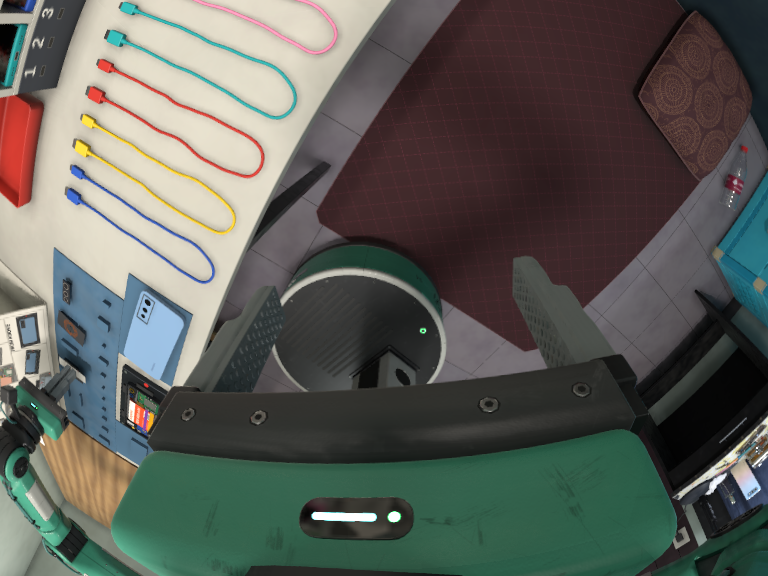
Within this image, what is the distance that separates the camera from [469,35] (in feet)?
2.87

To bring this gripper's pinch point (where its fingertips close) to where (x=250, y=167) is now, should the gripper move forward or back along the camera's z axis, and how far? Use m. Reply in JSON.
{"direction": "forward", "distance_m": 0.176}

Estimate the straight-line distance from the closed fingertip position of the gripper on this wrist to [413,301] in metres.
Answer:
0.86

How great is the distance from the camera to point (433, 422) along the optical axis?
0.07 metres

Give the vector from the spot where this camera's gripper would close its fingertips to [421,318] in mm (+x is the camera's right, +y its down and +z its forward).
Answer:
(106, 89, 885)

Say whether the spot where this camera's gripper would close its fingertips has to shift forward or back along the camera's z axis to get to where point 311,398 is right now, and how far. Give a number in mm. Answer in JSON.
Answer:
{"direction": "back", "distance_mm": 87}

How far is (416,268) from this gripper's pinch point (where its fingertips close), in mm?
992

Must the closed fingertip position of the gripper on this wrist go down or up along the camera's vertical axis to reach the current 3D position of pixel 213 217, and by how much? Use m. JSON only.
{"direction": "up", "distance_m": 0.081}

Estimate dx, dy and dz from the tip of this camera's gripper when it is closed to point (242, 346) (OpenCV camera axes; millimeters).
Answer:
(-58, 21, -38)

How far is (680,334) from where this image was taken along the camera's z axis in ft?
4.46

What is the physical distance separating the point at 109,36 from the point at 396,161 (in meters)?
0.92

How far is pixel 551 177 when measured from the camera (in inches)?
42.29

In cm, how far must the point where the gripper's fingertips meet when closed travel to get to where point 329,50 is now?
25.8

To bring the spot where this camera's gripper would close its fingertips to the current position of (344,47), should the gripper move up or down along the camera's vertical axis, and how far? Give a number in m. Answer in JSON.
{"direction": "up", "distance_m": 0.224}

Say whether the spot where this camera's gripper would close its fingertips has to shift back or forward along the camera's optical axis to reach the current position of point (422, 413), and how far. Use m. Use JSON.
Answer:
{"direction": "back", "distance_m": 0.095}

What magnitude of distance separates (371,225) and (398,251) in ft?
0.44

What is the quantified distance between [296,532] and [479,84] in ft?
3.81

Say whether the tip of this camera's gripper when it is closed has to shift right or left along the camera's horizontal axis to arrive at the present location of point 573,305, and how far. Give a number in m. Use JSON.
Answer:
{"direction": "right", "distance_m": 0.062}

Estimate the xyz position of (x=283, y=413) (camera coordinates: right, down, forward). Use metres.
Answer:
(-0.022, 0.028, 0.075)

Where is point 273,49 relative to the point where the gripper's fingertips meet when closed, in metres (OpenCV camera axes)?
(-0.111, -0.230, 0.116)
